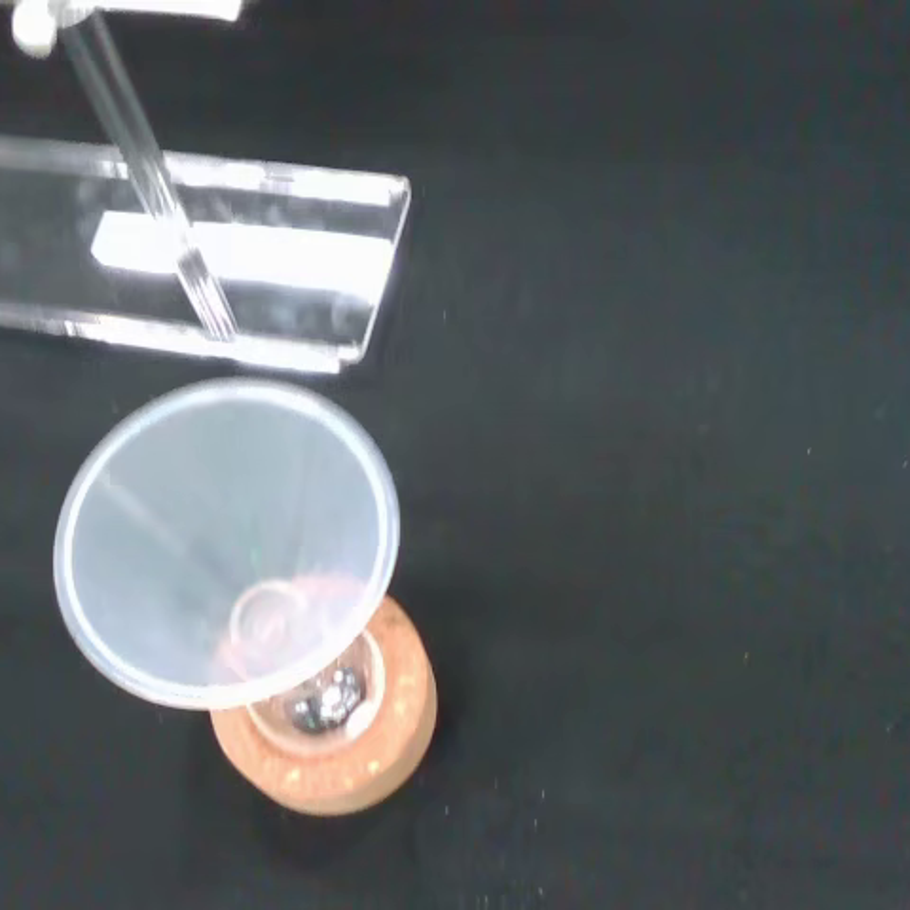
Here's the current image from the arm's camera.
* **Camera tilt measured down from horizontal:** 63 degrees
